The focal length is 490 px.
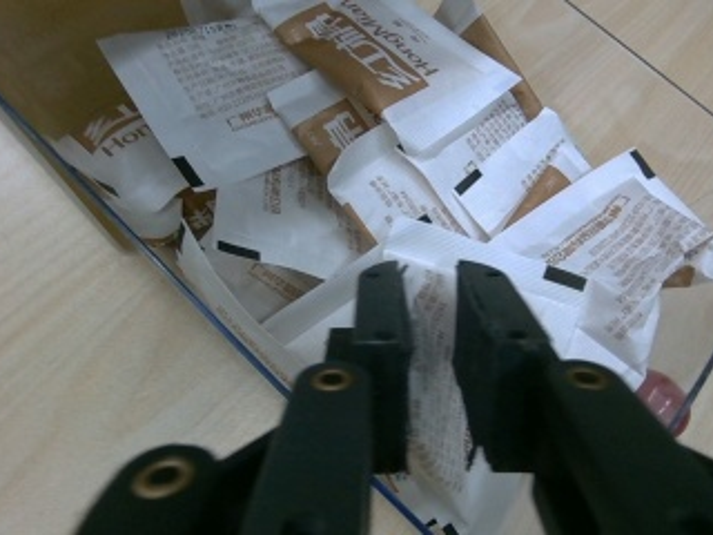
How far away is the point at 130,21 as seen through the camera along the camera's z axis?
0.449 ft

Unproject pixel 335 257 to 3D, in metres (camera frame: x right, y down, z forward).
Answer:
(-0.005, -0.003, 0.126)

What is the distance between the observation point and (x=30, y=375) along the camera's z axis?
0.530 ft

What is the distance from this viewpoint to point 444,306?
95 millimetres

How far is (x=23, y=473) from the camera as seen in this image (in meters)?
0.149

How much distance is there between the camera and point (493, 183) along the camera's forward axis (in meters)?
0.133

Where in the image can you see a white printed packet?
(431, 335)

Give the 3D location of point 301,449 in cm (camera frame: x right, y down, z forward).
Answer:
(-0.6, 2.1, 5.7)

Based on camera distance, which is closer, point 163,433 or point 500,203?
point 500,203

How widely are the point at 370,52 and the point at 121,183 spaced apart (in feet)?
0.247

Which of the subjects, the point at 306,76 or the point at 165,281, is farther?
the point at 165,281

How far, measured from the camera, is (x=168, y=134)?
0.123 m

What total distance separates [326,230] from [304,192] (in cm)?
1.3

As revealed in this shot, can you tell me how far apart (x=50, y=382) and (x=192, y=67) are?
0.109 meters

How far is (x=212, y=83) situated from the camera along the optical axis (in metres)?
0.130

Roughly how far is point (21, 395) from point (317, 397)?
0.139 m

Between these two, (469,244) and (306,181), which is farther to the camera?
(306,181)

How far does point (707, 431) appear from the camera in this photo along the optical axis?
145mm
